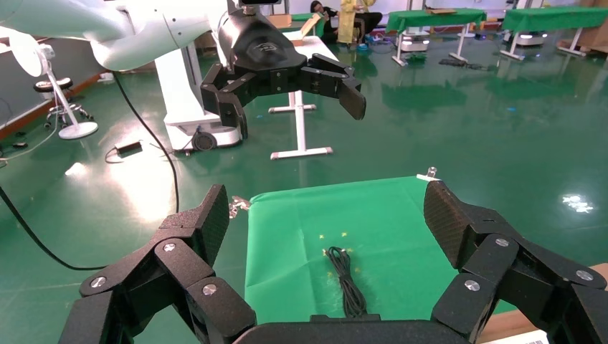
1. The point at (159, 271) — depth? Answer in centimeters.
9.6cm
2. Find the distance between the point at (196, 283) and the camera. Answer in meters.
0.085m
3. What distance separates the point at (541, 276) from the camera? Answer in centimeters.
9.1cm
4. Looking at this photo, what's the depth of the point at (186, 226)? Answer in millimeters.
113mm
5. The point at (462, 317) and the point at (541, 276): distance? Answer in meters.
0.039m
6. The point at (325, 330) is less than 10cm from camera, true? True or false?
True
